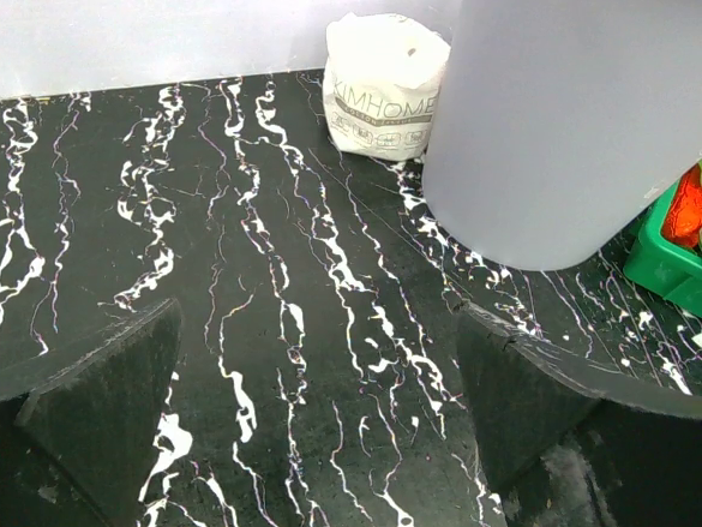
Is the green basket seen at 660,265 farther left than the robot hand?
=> No.
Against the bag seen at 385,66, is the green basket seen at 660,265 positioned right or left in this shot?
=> right
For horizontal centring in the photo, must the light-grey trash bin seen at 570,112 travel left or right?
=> left
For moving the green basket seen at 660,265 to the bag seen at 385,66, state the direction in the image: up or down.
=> up
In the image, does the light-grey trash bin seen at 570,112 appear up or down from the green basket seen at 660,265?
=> up
